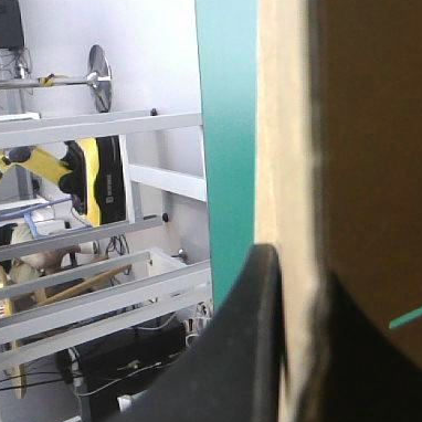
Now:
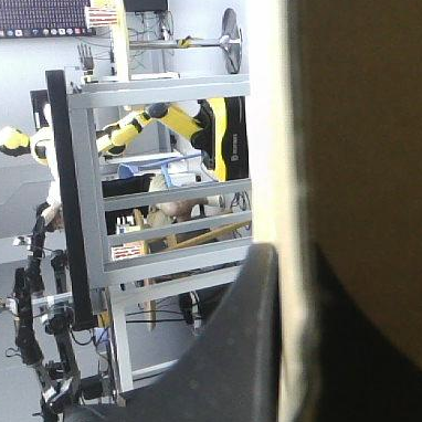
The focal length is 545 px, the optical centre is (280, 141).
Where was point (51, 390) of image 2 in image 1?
out of view
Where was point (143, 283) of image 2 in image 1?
[9, 346]
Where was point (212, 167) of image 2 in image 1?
[84, 211]
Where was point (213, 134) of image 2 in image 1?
[84, 176]
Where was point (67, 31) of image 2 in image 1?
out of view
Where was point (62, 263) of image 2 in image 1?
out of view
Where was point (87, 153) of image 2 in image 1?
out of view
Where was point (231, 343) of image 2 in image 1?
on the gripper
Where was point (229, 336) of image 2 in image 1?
on the gripper
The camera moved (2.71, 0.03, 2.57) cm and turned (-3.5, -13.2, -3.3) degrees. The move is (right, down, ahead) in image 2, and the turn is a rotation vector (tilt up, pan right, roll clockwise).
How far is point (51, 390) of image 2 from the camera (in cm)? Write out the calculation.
Same point in image 1: out of view, so can't triangulate
Depth ≈ 189.7 cm
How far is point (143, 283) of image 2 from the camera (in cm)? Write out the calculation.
Same point in image 1: (9, 346)
Lens distortion: small
Corrected for the turn = (9, 346) rotated by (3.5, 13.2, 3.3) degrees = (146, 283)
Parallax in x = 146 − 143 = 3 px, too small to triangulate
Depth ≈ 198.0 cm
